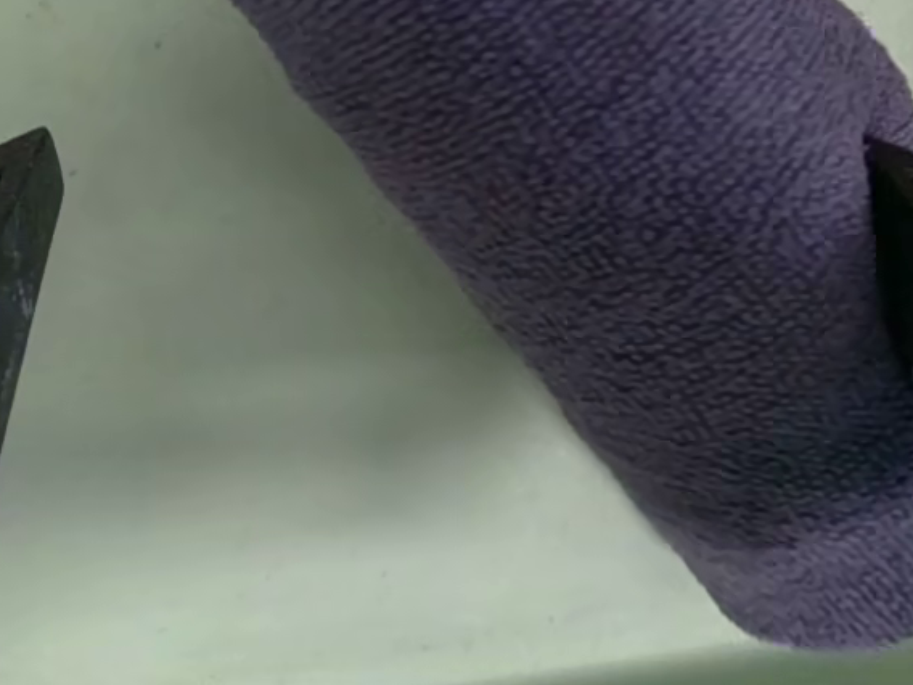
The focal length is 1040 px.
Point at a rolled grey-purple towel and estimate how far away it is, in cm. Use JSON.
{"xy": [589, 147], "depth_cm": 9.9}
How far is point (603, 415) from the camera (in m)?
0.11
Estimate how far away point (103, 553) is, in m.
0.16
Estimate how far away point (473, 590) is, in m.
0.16
